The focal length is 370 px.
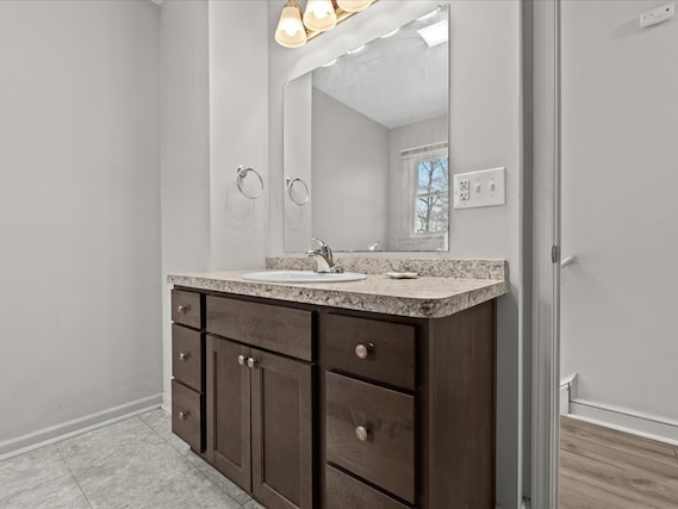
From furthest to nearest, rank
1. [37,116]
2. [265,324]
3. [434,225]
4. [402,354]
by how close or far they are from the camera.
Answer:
1. [37,116]
2. [434,225]
3. [265,324]
4. [402,354]

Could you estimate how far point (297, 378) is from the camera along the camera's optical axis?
1089 mm

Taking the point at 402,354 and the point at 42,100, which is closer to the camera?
the point at 402,354

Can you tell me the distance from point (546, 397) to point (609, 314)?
3.74 ft

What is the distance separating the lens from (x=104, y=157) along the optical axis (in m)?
2.00

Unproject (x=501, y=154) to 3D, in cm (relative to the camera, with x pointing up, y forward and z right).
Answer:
(34, 125, 54)

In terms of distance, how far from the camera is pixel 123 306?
6.86ft

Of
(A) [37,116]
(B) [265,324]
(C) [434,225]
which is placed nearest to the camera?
(B) [265,324]

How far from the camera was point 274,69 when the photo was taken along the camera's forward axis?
2076 millimetres

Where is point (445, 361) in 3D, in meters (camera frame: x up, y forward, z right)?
(-0.25, 0.88, 0.25)

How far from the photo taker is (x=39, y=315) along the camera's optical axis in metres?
1.79

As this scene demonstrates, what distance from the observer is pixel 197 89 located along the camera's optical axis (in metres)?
1.95

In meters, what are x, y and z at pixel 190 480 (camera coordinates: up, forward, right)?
(-0.93, 1.51, -0.61)

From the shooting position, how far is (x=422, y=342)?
2.70 feet

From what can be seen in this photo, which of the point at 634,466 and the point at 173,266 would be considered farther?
the point at 173,266

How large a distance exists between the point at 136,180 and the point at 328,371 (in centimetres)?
178

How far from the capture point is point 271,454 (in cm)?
120

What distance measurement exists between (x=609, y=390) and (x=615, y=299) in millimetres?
492

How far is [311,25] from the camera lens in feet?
5.78

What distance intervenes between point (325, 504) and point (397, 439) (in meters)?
0.37

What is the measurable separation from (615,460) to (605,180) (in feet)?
4.49

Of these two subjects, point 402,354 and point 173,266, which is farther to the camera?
point 173,266

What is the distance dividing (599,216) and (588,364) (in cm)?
82
